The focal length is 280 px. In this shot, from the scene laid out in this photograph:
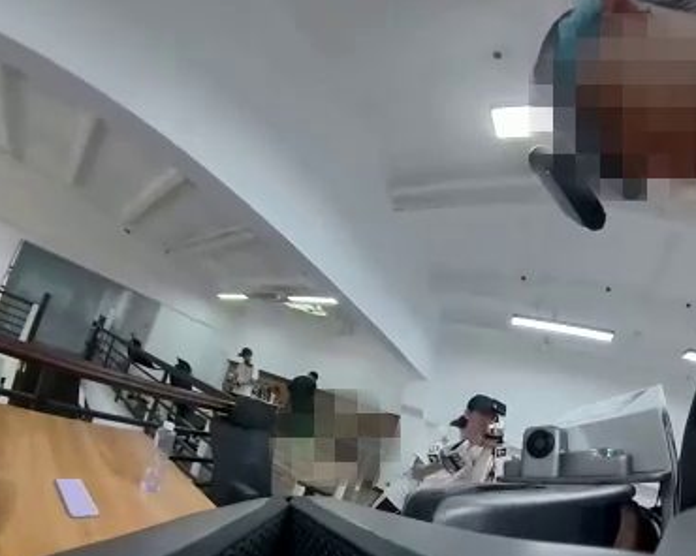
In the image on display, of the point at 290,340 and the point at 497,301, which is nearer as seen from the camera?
the point at 497,301

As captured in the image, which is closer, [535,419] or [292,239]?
[292,239]

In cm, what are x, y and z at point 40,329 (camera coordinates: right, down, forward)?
(-613.9, 59.4, 371.0)

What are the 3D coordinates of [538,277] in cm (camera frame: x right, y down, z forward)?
(239.4, -11.8, 343.9)

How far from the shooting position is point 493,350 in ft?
14.486

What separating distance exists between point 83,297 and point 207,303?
9.336 ft

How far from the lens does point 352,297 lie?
101.47 inches

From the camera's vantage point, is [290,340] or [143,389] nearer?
[143,389]

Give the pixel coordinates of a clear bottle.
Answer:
(157, 466)

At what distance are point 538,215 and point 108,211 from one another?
7.284 m

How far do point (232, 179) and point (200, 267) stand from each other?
5.338 meters

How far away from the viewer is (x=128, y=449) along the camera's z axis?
0.763 meters

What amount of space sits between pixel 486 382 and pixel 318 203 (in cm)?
375.6

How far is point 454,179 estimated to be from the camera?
2.820m

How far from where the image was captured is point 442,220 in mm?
3269

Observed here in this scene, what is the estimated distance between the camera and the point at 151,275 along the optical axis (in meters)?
5.695

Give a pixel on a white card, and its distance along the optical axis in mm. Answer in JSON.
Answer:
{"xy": [76, 494], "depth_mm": 360}

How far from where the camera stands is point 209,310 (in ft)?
19.742

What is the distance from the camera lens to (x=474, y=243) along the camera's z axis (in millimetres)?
3404
